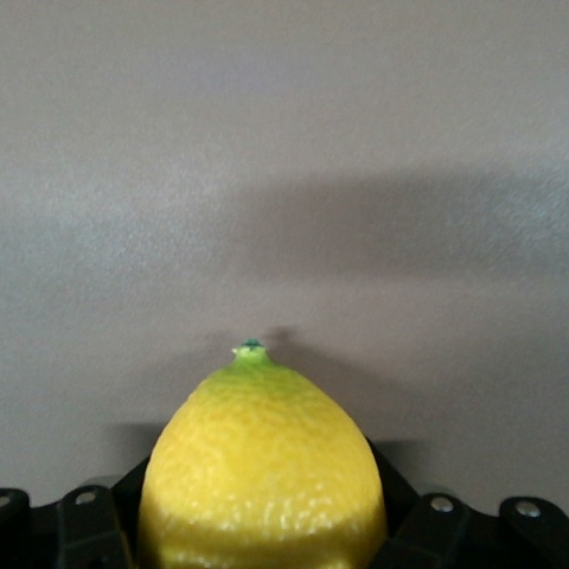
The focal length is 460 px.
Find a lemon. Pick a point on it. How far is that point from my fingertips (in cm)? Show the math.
Where the fingertips would meet: pixel (273, 463), depth ≈ 16.4 cm
Lemon: pixel (263, 479), depth ≈ 9.5 cm
Forward = object depth − fingertip depth = 9.5 − 16.4 = -6.9 cm
Right of the fingertips ≈ 0.2 cm
Down from the fingertips ≈ -2.3 cm
Total distance = √(forward² + right² + down²) = √((-6.9)² + 0.2² + (-2.3)²) = 7.3 cm
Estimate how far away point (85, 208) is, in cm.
14.0
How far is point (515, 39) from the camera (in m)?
0.130
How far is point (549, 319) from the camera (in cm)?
14.0
